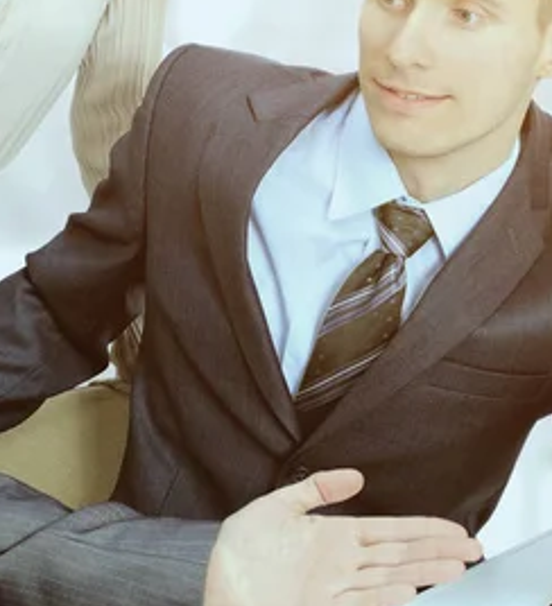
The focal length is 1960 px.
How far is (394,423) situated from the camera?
2021 mm

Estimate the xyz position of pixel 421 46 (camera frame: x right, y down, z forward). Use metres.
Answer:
(0.15, -0.26, 1.97)

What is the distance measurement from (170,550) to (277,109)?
2.09ft

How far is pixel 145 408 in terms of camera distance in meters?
2.14

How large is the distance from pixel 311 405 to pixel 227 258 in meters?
0.18

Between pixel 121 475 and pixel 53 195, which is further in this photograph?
pixel 53 195

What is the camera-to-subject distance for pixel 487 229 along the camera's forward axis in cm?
198

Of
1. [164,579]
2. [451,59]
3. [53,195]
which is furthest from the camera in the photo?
[53,195]

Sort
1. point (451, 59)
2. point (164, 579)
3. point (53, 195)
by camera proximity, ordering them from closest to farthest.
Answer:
point (164, 579) < point (451, 59) < point (53, 195)

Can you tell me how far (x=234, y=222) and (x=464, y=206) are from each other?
0.79ft

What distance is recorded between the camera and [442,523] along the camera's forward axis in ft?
5.27

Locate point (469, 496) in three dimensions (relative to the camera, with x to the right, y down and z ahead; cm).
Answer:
(21, 21, 212)

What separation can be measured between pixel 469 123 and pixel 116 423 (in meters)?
0.50

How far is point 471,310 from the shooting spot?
197cm

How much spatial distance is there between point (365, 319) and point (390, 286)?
0.04 metres

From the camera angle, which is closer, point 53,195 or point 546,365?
point 546,365

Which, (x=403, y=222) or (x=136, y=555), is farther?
(x=403, y=222)

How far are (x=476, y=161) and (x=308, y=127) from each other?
199 millimetres

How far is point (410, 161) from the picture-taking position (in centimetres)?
204

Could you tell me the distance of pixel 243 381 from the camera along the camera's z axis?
81.4 inches

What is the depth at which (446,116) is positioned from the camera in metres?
1.98

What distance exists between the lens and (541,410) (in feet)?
6.76

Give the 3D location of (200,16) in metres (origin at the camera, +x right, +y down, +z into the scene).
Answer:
(-0.15, -0.57, 3.93)
